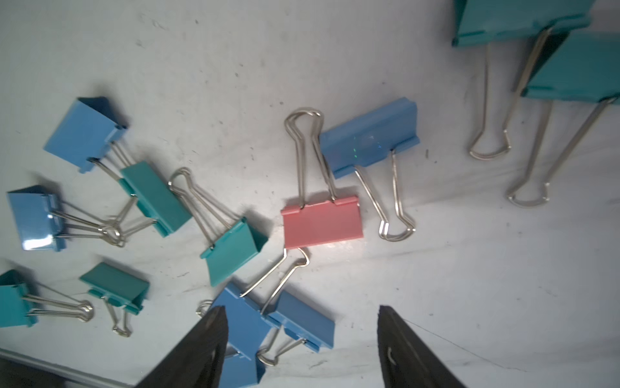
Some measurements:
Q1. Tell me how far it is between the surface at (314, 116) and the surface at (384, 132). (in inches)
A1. About 1.6 inches

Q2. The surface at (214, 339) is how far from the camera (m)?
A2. About 0.081 meters

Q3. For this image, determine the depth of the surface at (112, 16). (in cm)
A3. About 13.1 centimeters

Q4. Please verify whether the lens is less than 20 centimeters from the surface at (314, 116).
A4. Yes

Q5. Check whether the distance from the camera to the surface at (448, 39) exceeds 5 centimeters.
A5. Yes

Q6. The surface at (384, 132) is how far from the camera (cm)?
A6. About 11.5 centimeters

